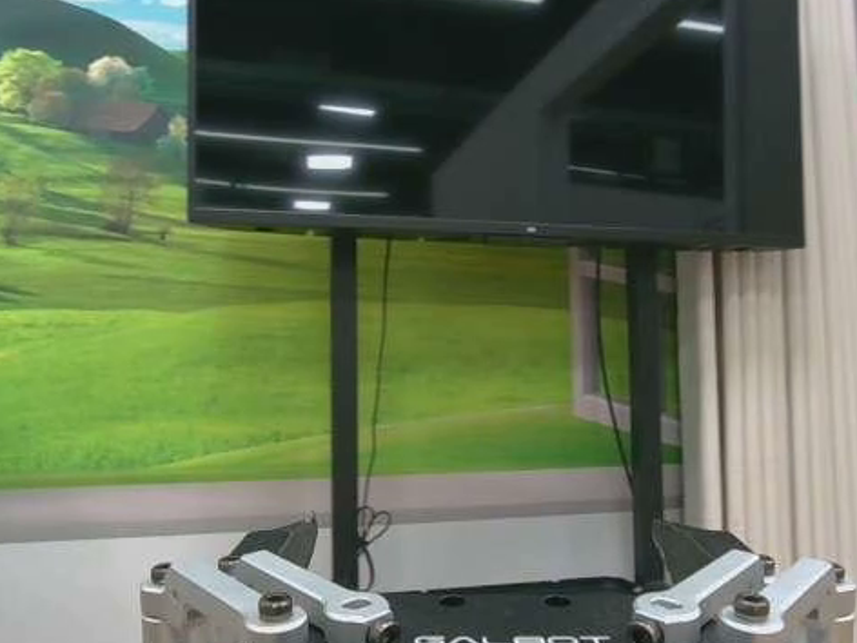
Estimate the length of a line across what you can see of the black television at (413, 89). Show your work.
Physical span ≈ 94.2 cm
Edges: (189, 89), (796, 89)
Span in pixels = 796 - 189 = 607 px
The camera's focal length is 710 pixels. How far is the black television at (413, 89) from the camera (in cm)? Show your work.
Distance = focal length * physical span / span in pixels = 710 * 94.2 / 607 = 110.2 cm
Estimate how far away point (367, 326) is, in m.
1.237
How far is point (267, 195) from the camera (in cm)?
95.9
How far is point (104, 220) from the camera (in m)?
1.163
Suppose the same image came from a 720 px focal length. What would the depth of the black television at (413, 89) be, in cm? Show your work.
Distance = focal length * physical span / span in pixels = 720 * 94.2 / 607 = 111.7 cm
